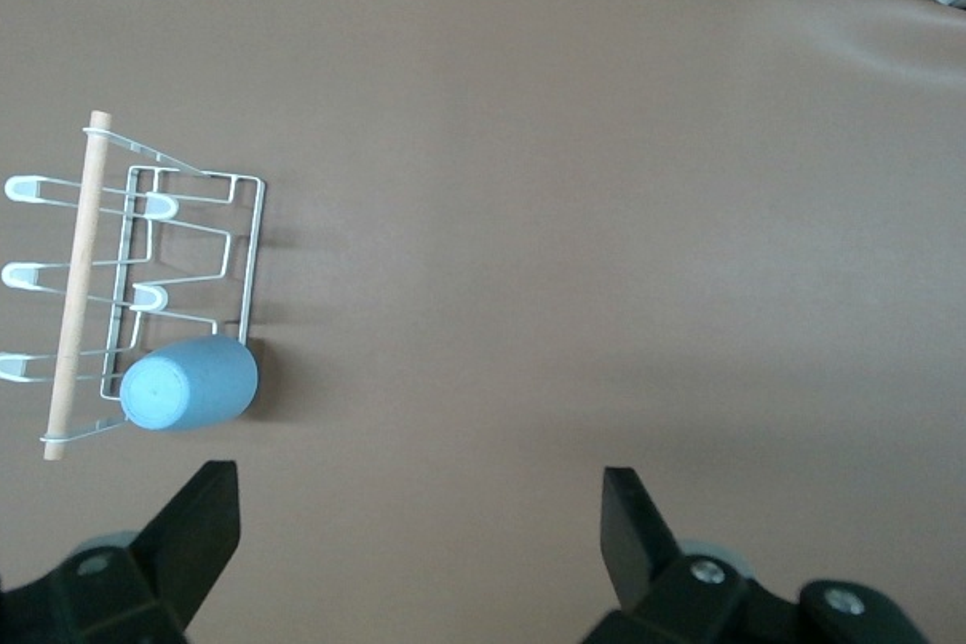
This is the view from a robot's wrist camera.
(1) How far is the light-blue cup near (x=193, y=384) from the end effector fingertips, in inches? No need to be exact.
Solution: about 13 inches
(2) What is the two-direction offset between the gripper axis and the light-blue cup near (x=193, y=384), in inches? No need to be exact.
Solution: 7 inches left, then 2 inches down
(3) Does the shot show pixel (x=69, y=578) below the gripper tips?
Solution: yes
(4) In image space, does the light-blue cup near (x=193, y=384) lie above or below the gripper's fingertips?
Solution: above
